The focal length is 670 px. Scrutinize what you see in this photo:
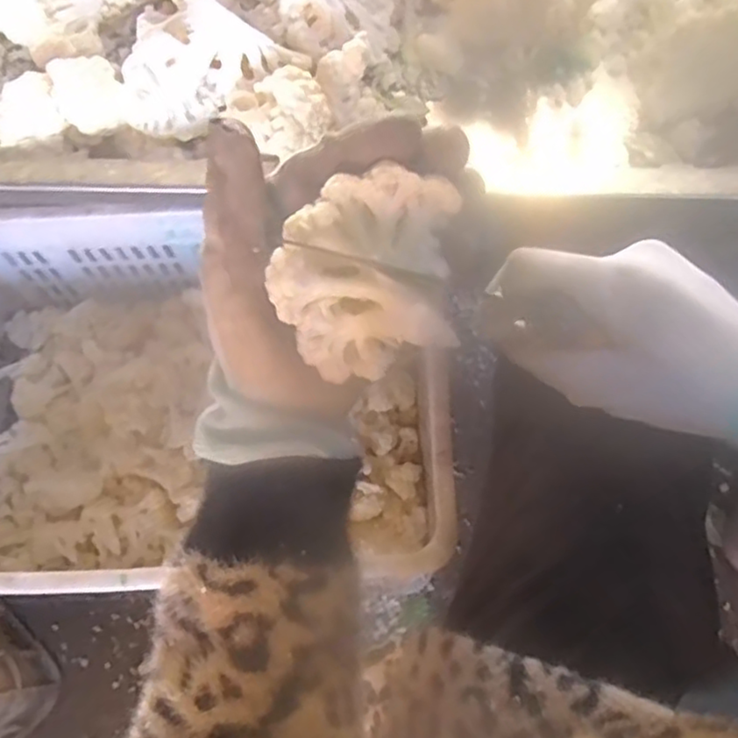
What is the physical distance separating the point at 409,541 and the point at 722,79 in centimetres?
48.7

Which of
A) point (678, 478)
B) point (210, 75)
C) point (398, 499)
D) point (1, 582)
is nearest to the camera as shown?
point (678, 478)

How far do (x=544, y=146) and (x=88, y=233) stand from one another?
44.5 cm

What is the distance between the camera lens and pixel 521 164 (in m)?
0.505

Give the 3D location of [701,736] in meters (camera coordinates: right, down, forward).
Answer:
(0.129, 0.143, 0.259)

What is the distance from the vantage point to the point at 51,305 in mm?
777

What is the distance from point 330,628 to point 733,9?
1.579ft

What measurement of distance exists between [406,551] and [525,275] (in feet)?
1.544

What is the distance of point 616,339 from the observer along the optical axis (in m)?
0.263

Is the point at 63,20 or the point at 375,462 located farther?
the point at 375,462

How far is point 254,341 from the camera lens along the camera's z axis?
25.0cm

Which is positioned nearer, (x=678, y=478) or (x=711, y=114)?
(x=678, y=478)

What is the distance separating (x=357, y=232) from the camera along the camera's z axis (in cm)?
24.7

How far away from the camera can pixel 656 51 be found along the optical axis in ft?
1.614

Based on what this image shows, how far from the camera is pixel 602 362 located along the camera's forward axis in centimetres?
27.0

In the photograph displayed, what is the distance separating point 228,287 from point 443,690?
26.2 centimetres

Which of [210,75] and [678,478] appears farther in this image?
[210,75]

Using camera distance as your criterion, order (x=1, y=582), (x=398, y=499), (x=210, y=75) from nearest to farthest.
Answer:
(x=210, y=75)
(x=1, y=582)
(x=398, y=499)

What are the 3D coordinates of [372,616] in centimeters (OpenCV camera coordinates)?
(0.3, 28.1, 75.8)

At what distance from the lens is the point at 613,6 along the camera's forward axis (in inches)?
20.97

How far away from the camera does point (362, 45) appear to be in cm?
44.6

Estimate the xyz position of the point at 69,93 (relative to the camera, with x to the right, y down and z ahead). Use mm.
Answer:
(-205, -189, 457)
